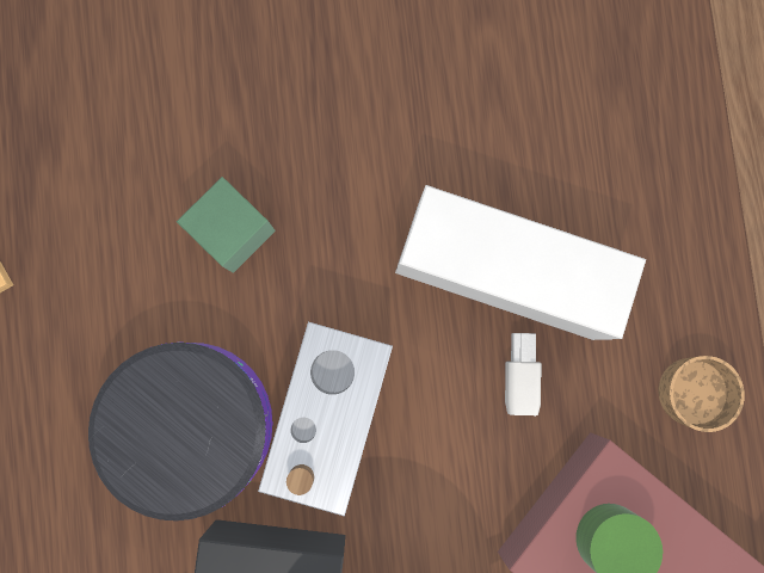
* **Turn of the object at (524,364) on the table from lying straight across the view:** 88°
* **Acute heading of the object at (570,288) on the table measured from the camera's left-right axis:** 19°
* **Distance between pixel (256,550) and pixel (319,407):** 0.07 meters
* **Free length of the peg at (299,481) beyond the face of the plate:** 0.01 meters
